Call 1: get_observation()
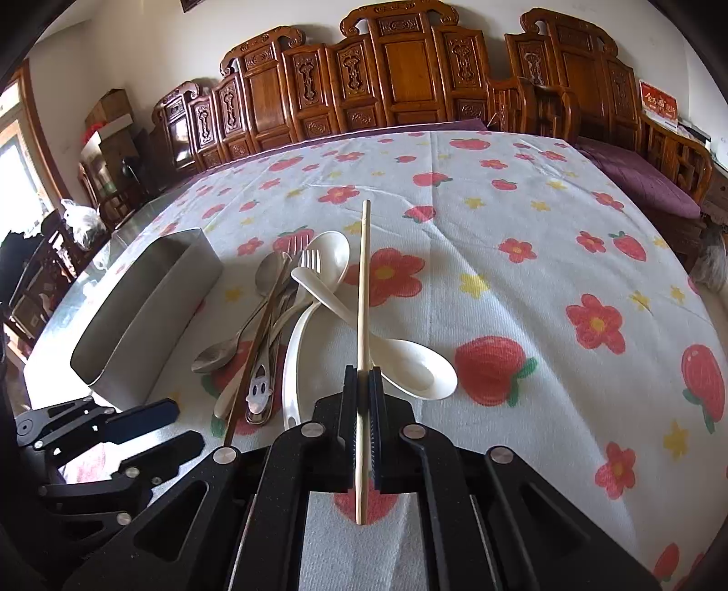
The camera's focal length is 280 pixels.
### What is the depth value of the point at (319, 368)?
approx. 18.4 cm

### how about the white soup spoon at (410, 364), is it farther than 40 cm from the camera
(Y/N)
N

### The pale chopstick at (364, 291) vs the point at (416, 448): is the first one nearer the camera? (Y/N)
N

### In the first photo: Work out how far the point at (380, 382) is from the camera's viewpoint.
approx. 10.9 cm

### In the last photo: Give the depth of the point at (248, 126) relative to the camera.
approx. 117.1 cm

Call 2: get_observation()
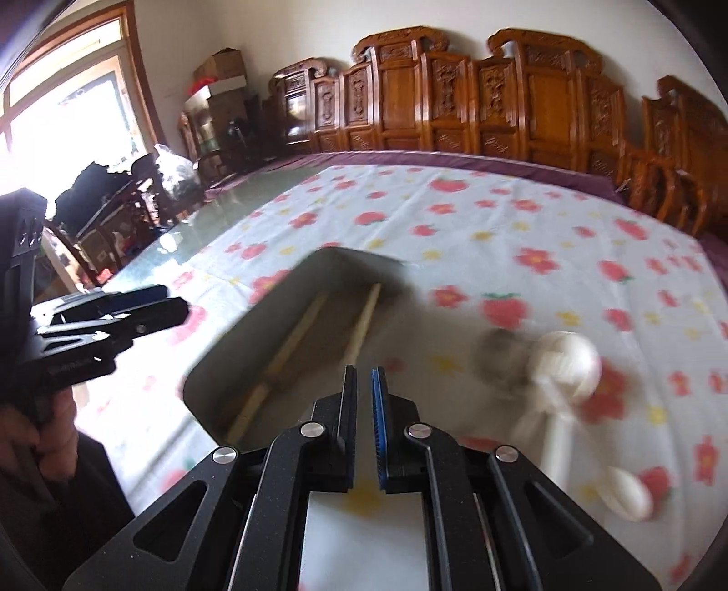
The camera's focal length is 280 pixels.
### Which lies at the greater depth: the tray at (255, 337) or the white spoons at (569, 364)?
the tray

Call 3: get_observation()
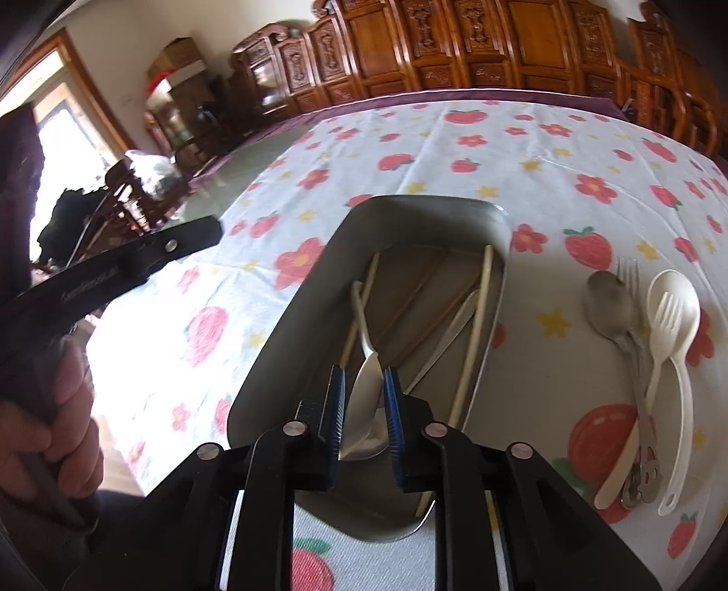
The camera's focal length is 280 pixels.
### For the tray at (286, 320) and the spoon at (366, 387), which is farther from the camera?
the tray

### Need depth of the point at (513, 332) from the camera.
approx. 17.0 cm

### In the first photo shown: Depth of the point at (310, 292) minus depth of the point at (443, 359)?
approx. 4.8 cm

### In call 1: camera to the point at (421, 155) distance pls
approx. 41.4 cm

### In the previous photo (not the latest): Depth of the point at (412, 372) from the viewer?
approx. 22.8 cm

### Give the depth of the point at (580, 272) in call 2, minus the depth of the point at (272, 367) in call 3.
10.3 cm

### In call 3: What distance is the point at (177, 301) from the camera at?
approx. 34.5 cm

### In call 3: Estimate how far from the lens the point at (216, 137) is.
approx. 131.1 cm

